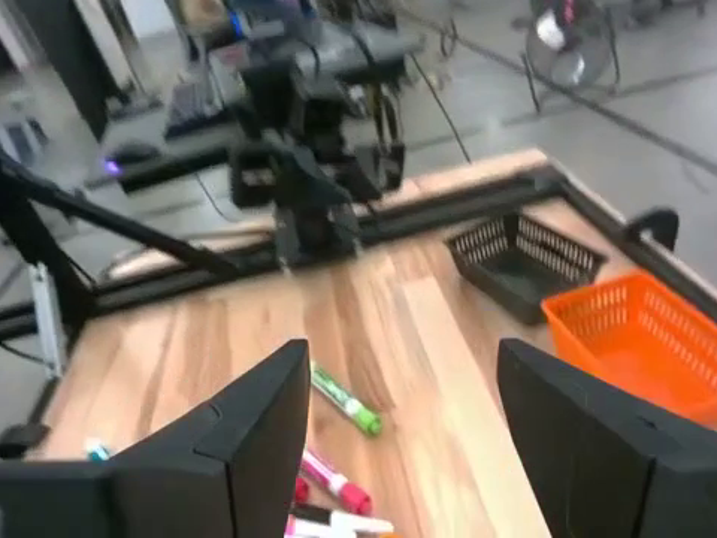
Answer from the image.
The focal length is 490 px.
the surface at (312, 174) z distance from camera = 1.5 ft
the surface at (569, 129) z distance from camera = 9.4 ft
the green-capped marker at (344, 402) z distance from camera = 1.6 ft
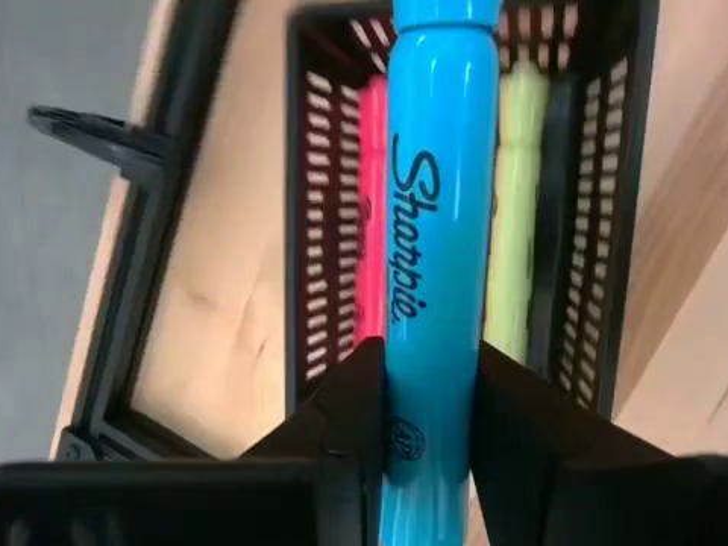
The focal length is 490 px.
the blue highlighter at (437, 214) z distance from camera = 0.2 ft
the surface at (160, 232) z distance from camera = 0.8 ft
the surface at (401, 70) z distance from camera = 0.2 ft
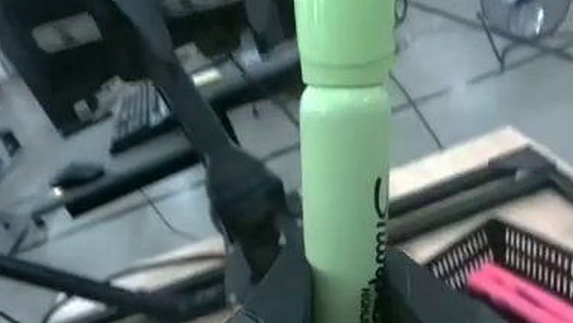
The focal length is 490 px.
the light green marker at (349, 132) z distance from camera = 0.3 ft
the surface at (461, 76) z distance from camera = 10.4 ft
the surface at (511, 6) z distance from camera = 10.4 ft
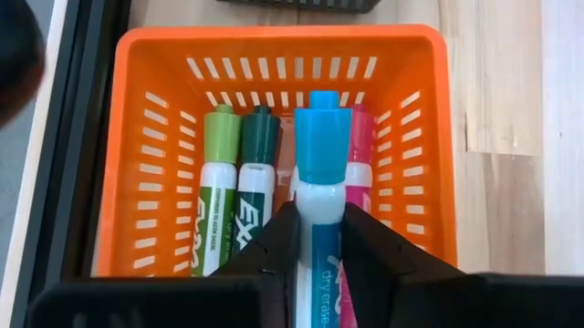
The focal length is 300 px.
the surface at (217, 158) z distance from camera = 0.4 ft
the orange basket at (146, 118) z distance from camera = 0.4 ft
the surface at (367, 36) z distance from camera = 0.3 ft
